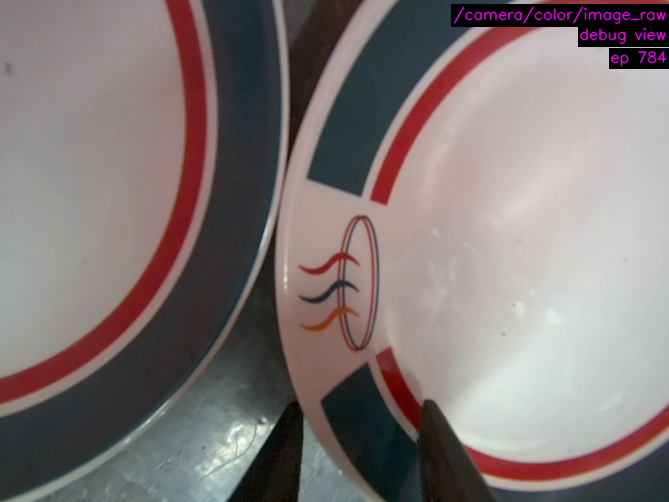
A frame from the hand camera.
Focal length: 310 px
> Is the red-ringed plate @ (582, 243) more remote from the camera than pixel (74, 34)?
Yes
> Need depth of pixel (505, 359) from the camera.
10.2 cm
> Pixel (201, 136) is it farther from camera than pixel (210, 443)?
No
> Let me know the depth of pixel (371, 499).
8.8 cm
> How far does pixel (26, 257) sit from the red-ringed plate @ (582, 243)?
15.3 cm
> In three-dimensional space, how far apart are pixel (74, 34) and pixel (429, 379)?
12.2 cm
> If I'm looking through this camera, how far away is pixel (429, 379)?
9.8 cm
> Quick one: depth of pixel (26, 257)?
8.0 cm
